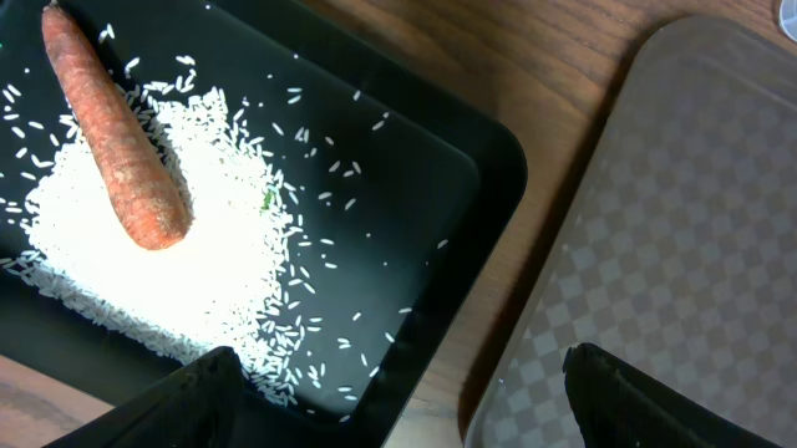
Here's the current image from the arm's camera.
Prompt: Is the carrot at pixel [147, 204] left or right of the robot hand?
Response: Left.

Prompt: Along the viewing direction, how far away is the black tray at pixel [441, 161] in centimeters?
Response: 21.8cm.

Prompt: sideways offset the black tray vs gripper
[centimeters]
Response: Right 2.2cm.

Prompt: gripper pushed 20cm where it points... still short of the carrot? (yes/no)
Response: No.

